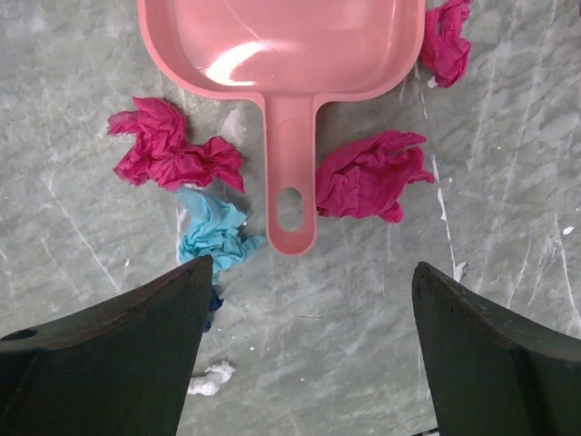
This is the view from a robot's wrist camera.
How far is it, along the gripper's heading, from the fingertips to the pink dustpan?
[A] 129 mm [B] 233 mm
[A] 129 mm

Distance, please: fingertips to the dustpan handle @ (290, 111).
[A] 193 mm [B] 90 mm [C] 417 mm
[B] 90 mm

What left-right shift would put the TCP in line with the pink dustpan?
Left 15 mm

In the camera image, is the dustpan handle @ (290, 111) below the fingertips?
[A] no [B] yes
[A] no

